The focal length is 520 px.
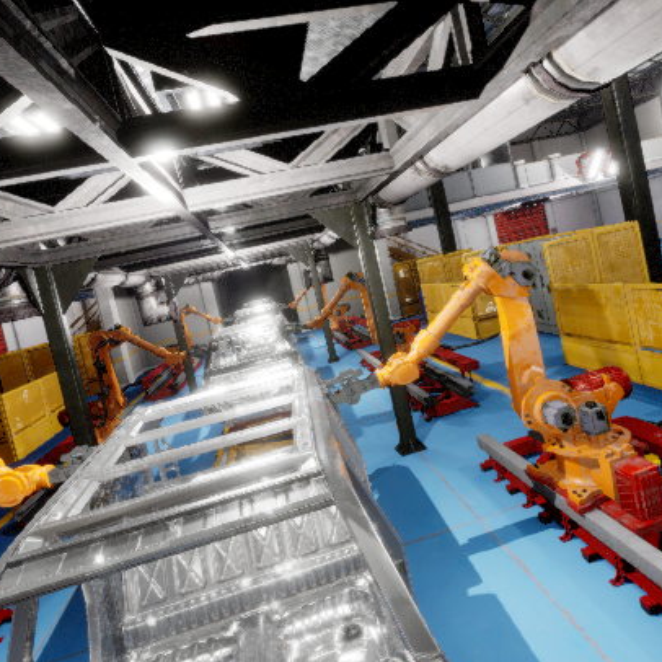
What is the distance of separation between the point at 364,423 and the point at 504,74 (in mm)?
6948

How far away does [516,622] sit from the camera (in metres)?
3.68

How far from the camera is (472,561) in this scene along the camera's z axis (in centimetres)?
446

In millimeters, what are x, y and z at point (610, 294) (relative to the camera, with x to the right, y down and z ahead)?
(4236, -573, 7570)

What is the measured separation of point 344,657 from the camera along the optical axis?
3338 mm

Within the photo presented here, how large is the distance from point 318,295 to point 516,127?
11.8m

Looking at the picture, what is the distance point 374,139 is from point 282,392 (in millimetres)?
4529

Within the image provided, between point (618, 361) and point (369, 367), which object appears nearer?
point (618, 361)

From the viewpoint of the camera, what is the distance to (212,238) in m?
7.35

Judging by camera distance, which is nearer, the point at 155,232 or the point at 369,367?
the point at 155,232

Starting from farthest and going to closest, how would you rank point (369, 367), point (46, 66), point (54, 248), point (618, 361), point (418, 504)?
point (369, 367), point (618, 361), point (54, 248), point (418, 504), point (46, 66)

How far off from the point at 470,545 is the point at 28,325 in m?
32.1

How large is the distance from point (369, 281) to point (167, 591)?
419cm

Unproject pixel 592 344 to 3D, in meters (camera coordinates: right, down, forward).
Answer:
(4.33, 0.20, 8.37)

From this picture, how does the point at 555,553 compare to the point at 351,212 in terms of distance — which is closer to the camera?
the point at 555,553

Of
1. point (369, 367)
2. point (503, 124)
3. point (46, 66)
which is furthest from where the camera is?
point (369, 367)

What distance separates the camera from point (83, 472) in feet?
10.0

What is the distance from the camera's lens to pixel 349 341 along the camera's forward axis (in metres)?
17.4

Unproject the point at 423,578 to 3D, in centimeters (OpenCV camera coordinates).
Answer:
(77, 200, 443)

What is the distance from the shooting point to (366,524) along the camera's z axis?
6.75 ft

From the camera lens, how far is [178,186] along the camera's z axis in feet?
14.1

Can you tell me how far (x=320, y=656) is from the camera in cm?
340

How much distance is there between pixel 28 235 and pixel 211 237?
9.10 ft
